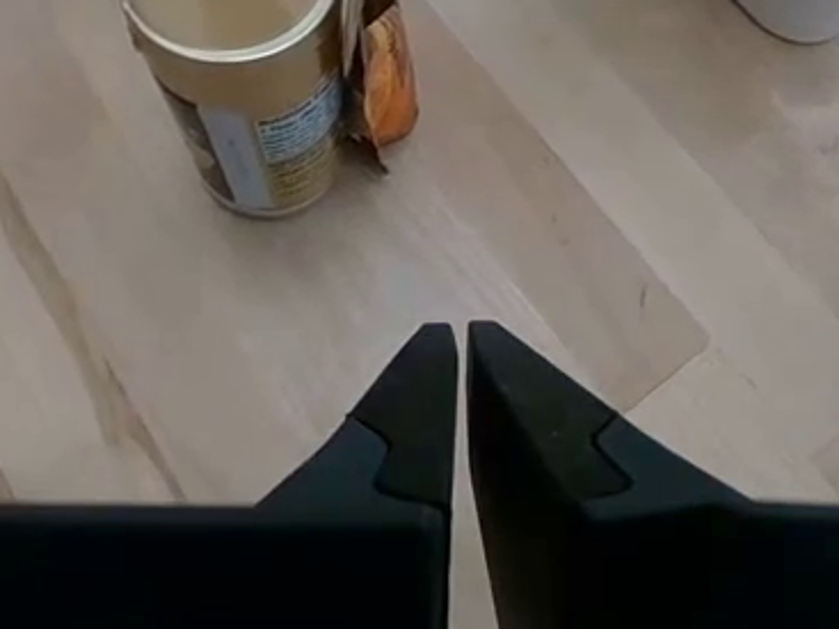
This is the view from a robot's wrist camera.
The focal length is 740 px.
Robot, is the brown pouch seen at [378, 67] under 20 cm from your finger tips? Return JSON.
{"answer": true}
